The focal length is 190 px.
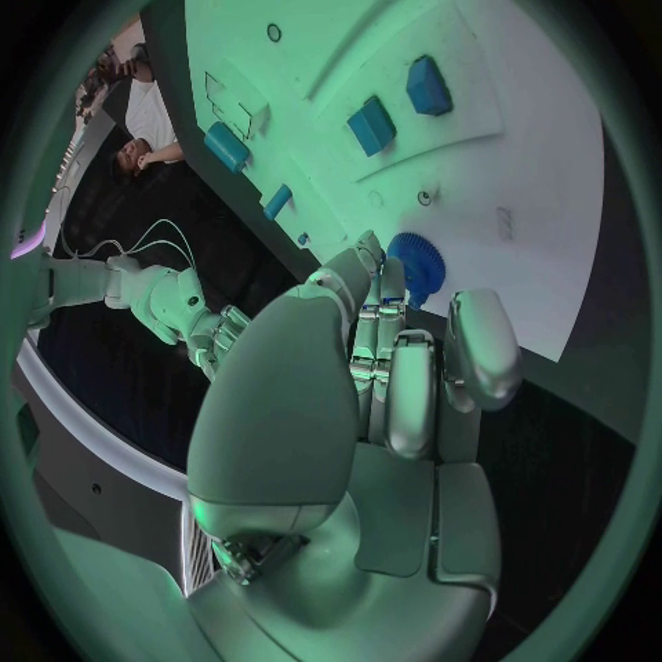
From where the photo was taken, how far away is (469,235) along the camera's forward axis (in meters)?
0.103

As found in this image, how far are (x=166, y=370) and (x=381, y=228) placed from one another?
1168mm

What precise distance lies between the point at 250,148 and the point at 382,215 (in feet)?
0.617

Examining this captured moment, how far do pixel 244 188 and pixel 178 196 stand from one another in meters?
0.697

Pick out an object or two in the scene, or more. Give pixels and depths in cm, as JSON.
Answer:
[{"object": "gear", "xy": [415, 266], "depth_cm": 15.0}]

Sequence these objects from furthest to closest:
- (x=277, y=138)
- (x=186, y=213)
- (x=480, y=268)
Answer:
(x=186, y=213)
(x=277, y=138)
(x=480, y=268)

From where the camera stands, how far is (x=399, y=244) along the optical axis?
0.153 metres

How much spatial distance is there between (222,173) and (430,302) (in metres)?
0.473

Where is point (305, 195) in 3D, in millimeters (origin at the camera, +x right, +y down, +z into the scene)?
(-32, -125, 193)

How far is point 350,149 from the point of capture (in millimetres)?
109

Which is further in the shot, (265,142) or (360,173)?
(265,142)

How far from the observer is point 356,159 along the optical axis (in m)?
0.114

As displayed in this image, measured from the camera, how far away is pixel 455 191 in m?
0.088

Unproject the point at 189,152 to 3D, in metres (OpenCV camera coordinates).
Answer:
(-0.395, -0.393, 0.332)

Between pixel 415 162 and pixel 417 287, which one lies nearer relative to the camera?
pixel 415 162

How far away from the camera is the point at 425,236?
13.7cm

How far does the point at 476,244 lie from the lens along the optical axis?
10.4cm

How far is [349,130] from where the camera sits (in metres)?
0.095
